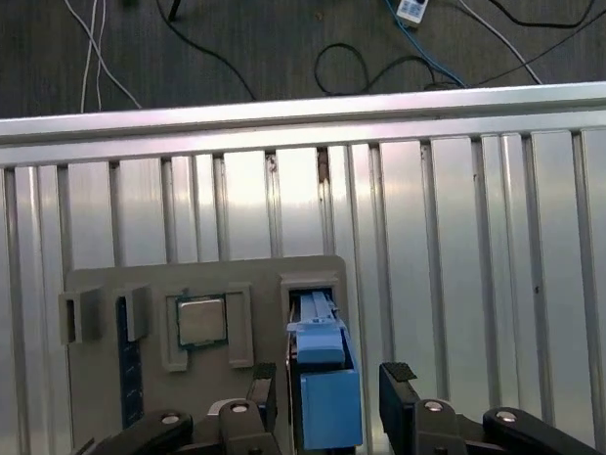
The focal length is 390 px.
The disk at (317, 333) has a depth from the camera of 143 millimetres.
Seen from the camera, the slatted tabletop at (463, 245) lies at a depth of 298 millimetres.
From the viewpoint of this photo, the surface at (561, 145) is 301 millimetres away.
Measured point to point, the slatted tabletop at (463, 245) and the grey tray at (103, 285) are 273 millimetres apart.
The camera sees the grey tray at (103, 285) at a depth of 285 millimetres.
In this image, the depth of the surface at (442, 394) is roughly 295 millimetres.
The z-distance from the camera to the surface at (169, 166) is 303 millimetres.
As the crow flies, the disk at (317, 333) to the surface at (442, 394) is 203 millimetres.
